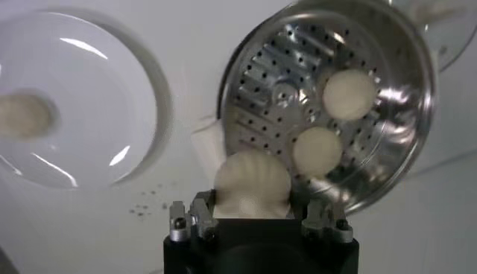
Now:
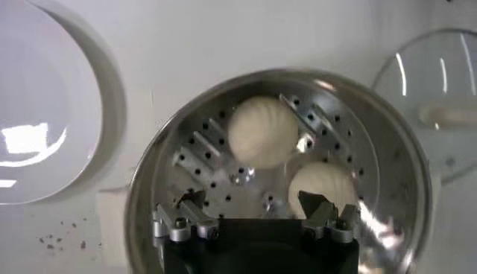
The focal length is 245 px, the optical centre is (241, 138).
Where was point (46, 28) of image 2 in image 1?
[85, 34]
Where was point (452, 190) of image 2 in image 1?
[450, 75]
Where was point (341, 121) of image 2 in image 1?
[350, 33]
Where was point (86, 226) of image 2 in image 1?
[162, 191]
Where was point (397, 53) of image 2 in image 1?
out of view
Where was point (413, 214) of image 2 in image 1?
[422, 85]
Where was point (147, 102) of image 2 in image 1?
[182, 73]
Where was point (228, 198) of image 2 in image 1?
[278, 121]
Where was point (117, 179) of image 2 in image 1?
[175, 145]
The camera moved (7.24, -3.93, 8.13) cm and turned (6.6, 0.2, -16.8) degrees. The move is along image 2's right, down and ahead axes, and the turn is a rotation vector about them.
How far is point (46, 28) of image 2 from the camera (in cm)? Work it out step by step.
Match in image 1: (85, 34)
Lens distortion: small
Without the rotation = (85, 34) rotated by (-6.6, -0.2, 16.8) degrees = (123, 27)
Disparity in x = 123 - 46 = 77 px
Pixels from centre = 123 - 241 = -118 px
Depth = (focal length * move right - pixels from centre * move ahead) / disparity = (245 * 7.24 - (-118) * 8.13) / 77 = (1773.8 - (-959.34)) / 77 = 2733.14 / 77 = 35.5 cm
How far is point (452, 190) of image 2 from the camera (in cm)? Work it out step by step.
Match in image 1: (450, 75)
Lens distortion: small
Without the rotation = (450, 75) rotated by (-6.6, -0.2, 16.8) degrees = (452, 166)
Disparity in y = 166 - 190 = -24 px
Pixels from centre = 166 - 138 = 28 px
Depth = (focal length * move down - pixels from centre * move ahead) / disparity = (245 * (-3.93) - 28 * 8.13) / (-24) = (-962.85 - 227.64) / (-24) = -1190.49 / (-24) = 49.6 cm
